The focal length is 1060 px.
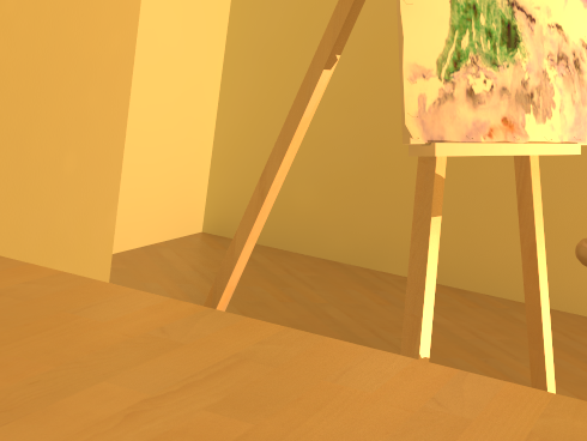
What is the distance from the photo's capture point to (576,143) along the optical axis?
9.70 feet

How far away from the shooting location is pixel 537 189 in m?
2.91

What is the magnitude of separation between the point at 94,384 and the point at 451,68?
1.91m

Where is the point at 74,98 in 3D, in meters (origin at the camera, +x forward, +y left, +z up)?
(1.29, 0.27, 0.15)

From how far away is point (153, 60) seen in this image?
414cm

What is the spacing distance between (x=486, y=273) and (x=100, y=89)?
10.4ft

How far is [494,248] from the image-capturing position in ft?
14.0

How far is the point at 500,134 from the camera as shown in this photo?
2598 mm

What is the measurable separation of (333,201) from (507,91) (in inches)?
76.6

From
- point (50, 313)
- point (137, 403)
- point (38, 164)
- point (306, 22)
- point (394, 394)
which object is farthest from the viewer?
point (306, 22)

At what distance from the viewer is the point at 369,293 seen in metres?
4.07

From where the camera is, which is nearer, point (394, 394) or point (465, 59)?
point (394, 394)

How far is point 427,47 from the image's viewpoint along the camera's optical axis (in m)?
2.34

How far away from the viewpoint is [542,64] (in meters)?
2.80

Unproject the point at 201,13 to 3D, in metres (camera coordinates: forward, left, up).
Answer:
(4.41, 0.38, 0.86)

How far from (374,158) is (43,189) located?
3243 millimetres

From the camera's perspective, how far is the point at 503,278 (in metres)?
4.28

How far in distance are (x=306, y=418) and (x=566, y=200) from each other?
3.70 m

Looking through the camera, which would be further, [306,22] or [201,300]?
[306,22]

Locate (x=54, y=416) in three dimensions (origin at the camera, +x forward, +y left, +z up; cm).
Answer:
(56, 13, -10)

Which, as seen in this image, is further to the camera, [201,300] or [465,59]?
[201,300]

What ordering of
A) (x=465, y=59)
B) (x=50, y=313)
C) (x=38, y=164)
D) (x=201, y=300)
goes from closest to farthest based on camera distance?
(x=50, y=313), (x=38, y=164), (x=465, y=59), (x=201, y=300)

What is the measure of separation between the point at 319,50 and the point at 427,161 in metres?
0.64
